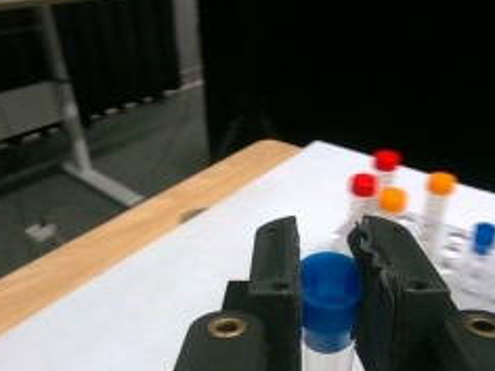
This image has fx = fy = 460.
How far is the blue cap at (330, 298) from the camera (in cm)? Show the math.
True span ≈ 2.1 cm
Endpoints: (330, 252), (330, 353)
Apparent span = 353 - 252 = 101 px
Distance from the camera = focal length * true span / apparent span = 460 * 2.1 / 101 = 9.6 cm
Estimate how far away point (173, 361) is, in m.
0.362
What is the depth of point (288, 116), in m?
1.364
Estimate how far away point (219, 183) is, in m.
0.634
